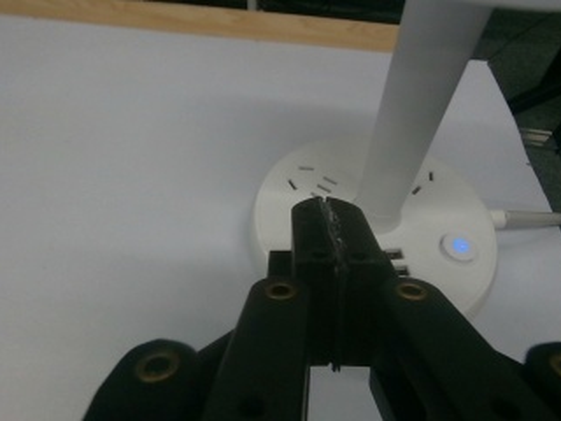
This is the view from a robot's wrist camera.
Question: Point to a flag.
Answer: I can't spot any flag.

